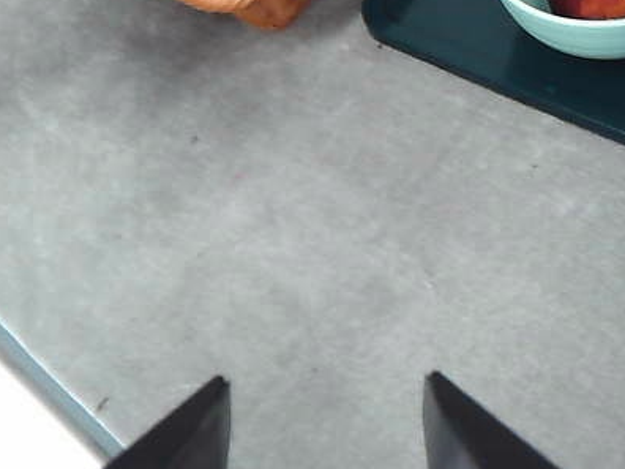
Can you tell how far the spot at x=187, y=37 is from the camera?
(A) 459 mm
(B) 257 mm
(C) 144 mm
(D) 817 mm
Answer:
A
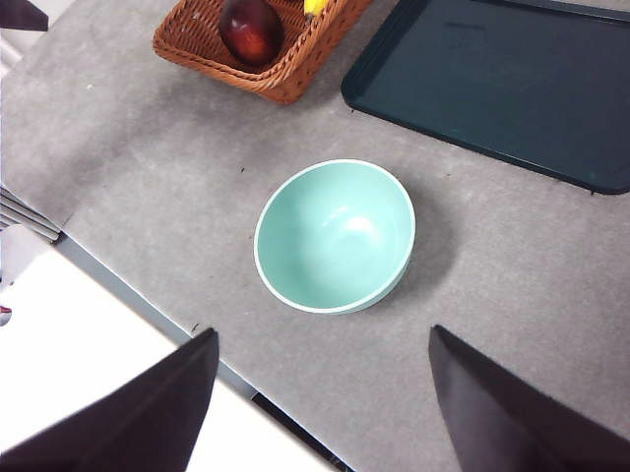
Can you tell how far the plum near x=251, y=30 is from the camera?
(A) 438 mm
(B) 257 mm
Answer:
A
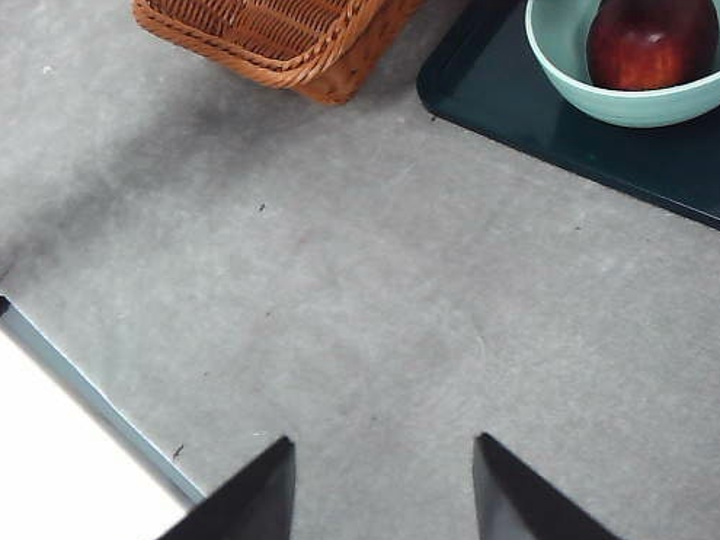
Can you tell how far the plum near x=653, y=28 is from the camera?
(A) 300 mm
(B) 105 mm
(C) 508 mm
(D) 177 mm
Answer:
A
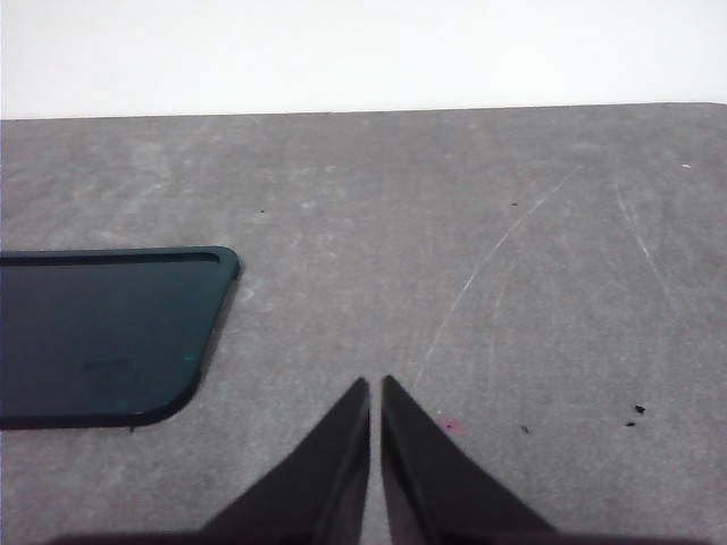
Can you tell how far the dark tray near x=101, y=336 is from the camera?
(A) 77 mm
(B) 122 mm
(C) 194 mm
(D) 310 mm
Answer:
D
